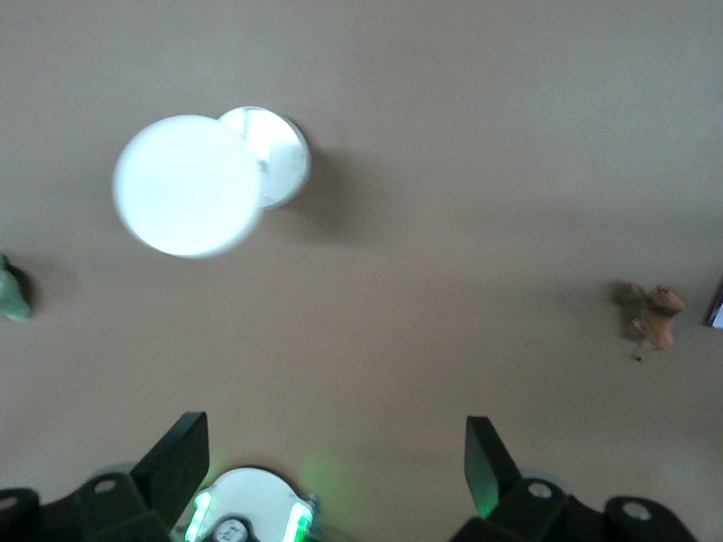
- Find the real distance, not the image one, between the point at [406, 203] and the point at [119, 69].
A) 13.8 cm B) 39.1 cm C) 8.2 cm D) 23.2 cm
- B)
- Guess how far the point at [624, 379] is from the lens.
A) 60.7 cm B) 36.4 cm
- A)
- From the point at [407, 81], how far is the point at [27, 283]?
A) 59.8 cm B) 20.2 cm C) 102.9 cm D) 34.7 cm
- A)
- Using depth, how far is the point at [83, 262] from the point at [351, 29]?
A) 22.5 cm B) 213.8 cm C) 47.6 cm D) 100.9 cm
- C)
